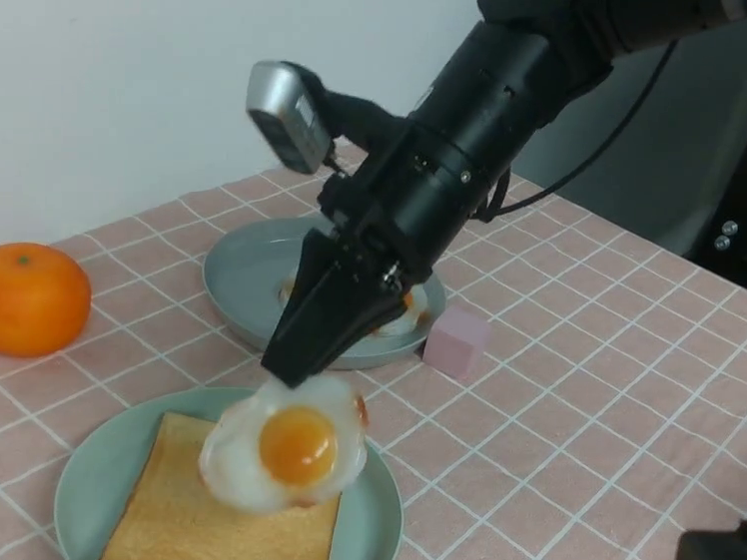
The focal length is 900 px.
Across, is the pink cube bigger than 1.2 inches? Yes
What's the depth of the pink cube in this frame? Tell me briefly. The camera is 25.8 inches from the pink cube.
